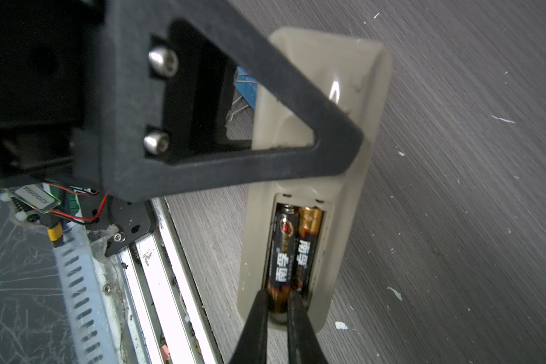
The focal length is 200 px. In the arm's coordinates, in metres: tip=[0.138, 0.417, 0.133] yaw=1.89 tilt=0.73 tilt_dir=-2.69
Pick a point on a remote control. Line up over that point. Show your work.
Remote control: pixel (341, 78)
Spot straight below the gripper: (276, 300)
Error right in the image ≈ 0.028 m
Error up in the image ≈ 0.074 m
Image right, in the arm's axes = (cos(yaw), sin(yaw)) = (cos(1.89), sin(1.89)) = (-0.314, 0.949)
Image up, in the arm's axes = (-sin(yaw), cos(yaw)) = (-0.949, -0.314)
Move = error right · image right + error up · image up = 0.028 · (-0.314, 0.949) + 0.074 · (-0.949, -0.314) = (-0.079, 0.003) m
Target = tip + move = (0.138, 0.417) + (-0.079, 0.003) = (0.059, 0.420) m
Distance to move = √((-0.079)² + 0.003²) = 0.079 m
Lined up to begin with (within 0.02 m)? 0.079 ≥ 0.02, so no
